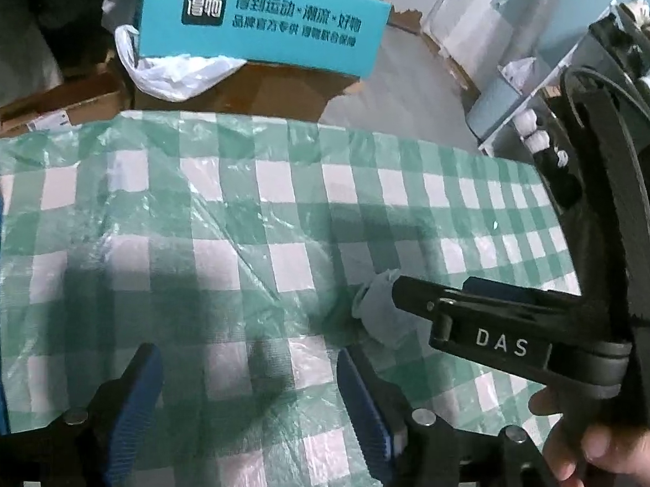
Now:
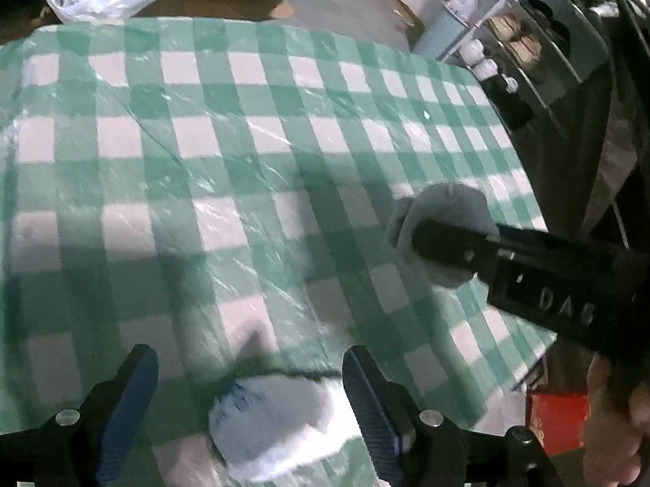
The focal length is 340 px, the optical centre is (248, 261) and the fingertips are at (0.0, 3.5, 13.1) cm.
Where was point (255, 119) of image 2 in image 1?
[346, 245]
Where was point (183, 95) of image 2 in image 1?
[280, 217]
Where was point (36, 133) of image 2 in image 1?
[130, 255]
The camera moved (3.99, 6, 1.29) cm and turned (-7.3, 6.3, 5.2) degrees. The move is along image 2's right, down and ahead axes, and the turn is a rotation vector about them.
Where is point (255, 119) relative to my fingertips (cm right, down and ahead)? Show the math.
In image 1: (346, 245)
Lens distortion: too large to triangulate
Depth: about 24.9 cm
Right of the camera: about 0.5 cm
Down from the camera: about -11.2 cm
From the fingertips = (right, down, depth) - fingertips = (0.5, -11.2, 24.9) - (0.0, 3.5, 13.1) = (0.5, -14.7, 11.8) cm
Between the fingers? no
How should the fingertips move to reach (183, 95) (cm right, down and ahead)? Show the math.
In image 1: (280, 217)
Lens distortion: too large to triangulate
Depth: about 23.1 cm
Right of the camera: about -4.9 cm
Down from the camera: about -12.6 cm
From the fingertips = (right, down, depth) - fingertips = (-4.9, -12.6, 23.1) - (0.0, 3.5, 13.1) = (-4.9, -16.1, 10.0) cm
Between the fingers? no
